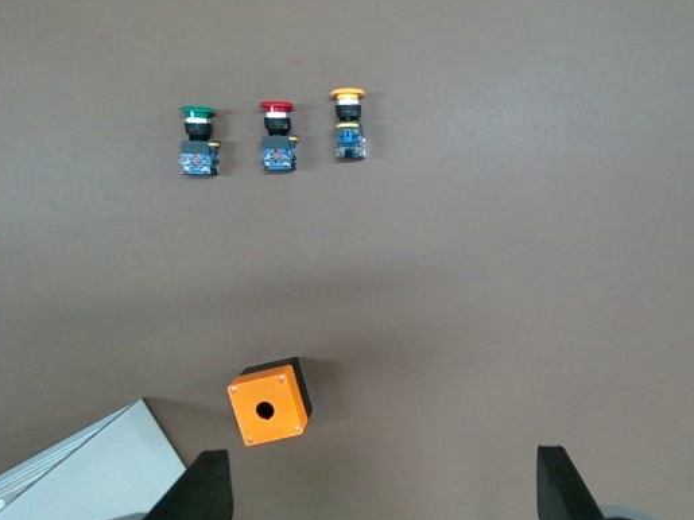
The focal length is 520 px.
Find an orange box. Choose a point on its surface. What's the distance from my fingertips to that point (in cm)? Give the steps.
Where the fingertips would meet: at (383, 457), depth: about 16.4 cm
Orange box: at (270, 399), depth: about 60.5 cm
Forward = object depth - fingertip depth = 60.5 - 16.4 = 44.1 cm
Right of the fingertips: about -16.1 cm
Down from the fingertips: about 9.4 cm
Distance = sqrt(forward^2 + right^2 + down^2) = sqrt(44.1^2 + (-16.1)^2 + 9.4^2) = 47.9 cm
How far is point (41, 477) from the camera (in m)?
0.481
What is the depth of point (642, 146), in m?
0.622
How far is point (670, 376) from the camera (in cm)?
67.0
